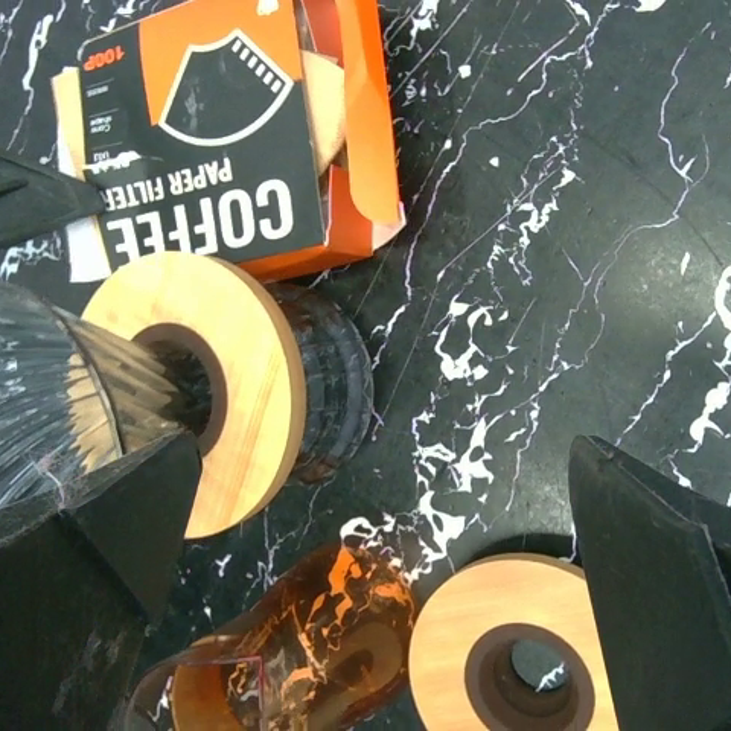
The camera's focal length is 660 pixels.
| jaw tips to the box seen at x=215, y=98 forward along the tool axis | 227 millimeters |
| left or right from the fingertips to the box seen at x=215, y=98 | left |
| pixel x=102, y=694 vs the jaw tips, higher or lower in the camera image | lower |
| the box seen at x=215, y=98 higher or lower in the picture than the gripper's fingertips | higher |
